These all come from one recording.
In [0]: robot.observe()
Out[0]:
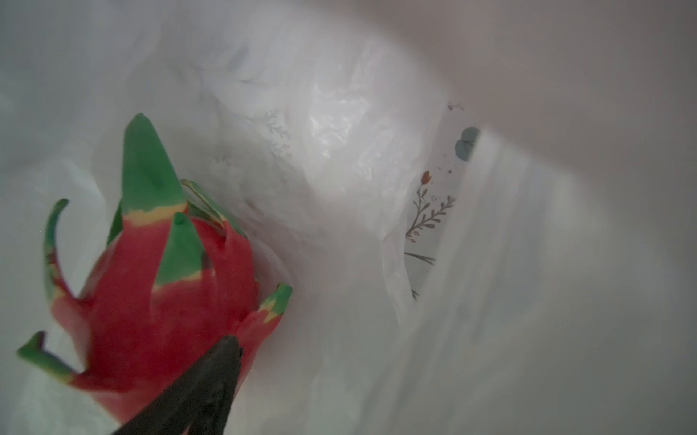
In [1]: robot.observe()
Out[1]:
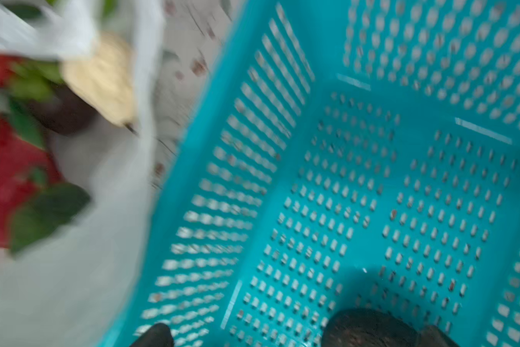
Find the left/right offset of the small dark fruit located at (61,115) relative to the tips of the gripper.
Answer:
I'd say 242 mm to the left.
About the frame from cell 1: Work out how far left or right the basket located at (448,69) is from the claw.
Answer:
I'd say 112 mm to the right.
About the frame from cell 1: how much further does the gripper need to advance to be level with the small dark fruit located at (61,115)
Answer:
About 207 mm, forward only.
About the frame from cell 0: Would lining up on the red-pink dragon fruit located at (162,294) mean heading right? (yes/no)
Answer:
No
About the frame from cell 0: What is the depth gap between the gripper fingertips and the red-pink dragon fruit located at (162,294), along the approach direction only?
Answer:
About 31 mm along the axis.
